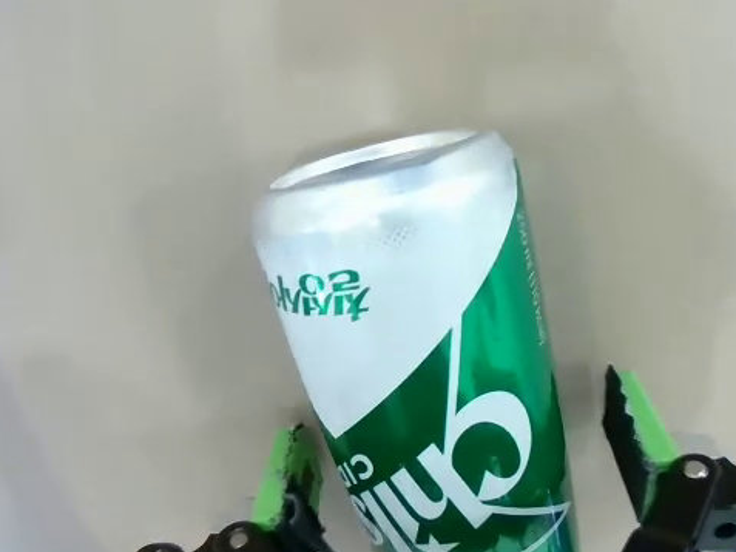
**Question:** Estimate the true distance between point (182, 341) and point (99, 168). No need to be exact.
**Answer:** 5 centimetres

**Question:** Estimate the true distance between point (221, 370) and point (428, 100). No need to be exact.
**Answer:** 9 centimetres

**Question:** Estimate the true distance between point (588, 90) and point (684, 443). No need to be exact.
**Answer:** 11 centimetres

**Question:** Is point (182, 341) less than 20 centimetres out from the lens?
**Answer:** Yes

